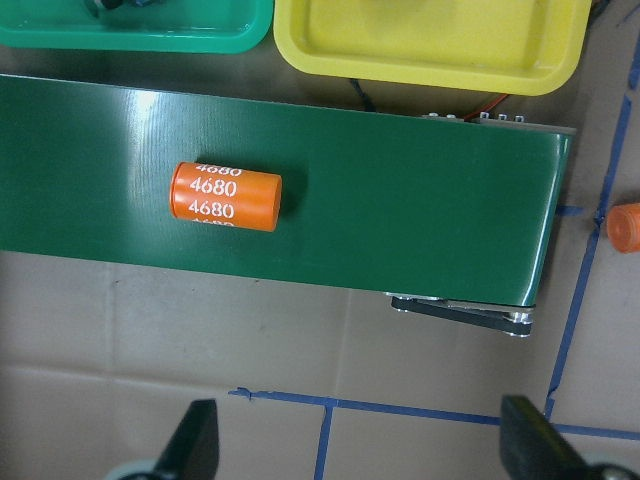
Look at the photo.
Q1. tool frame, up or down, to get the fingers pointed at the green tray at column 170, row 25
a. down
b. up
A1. b

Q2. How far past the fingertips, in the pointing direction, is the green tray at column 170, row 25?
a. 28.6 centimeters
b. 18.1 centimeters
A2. a

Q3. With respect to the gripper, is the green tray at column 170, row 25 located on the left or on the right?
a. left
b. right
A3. a

